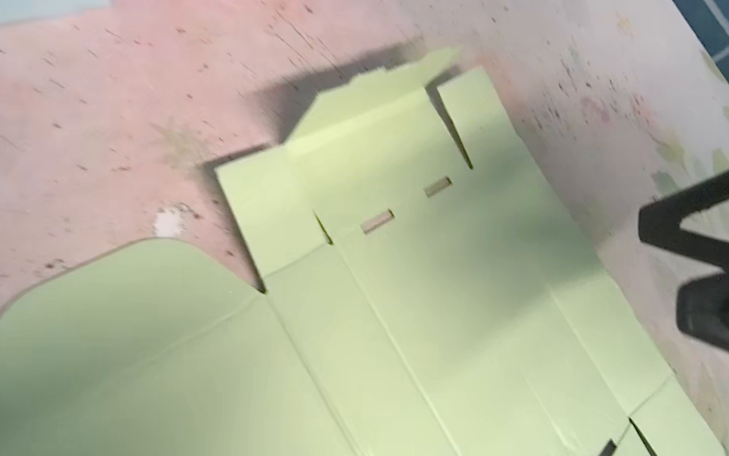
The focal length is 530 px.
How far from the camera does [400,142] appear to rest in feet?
0.910

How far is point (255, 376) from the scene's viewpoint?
0.644 feet

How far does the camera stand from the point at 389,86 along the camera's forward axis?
27.4 centimetres

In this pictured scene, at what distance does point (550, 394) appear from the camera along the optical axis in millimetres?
266

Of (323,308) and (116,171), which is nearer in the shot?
(116,171)

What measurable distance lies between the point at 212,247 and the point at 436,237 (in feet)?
0.367

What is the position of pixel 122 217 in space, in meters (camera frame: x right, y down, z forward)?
(-0.090, -0.003, 0.193)

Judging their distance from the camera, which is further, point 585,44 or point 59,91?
point 585,44

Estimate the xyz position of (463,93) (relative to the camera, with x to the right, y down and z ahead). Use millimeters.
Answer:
(57, -73, 318)

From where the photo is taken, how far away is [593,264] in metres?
0.320

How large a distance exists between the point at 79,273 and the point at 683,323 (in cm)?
19.7

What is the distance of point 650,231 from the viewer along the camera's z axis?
238 mm

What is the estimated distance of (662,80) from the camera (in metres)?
0.460

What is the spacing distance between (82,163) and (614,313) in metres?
0.283

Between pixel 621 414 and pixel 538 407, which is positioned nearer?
pixel 538 407

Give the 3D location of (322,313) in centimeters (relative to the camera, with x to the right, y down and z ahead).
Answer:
(-1.8, 3.3, 22.0)

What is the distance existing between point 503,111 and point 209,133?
0.614ft

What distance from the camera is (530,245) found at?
11.76 inches

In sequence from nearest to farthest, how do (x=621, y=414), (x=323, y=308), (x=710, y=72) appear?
(x=323, y=308) → (x=621, y=414) → (x=710, y=72)

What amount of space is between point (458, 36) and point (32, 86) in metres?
0.240

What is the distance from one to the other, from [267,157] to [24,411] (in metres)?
0.124

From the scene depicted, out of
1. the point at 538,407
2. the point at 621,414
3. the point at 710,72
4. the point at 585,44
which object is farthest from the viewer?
the point at 710,72

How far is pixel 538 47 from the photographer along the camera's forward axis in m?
0.379
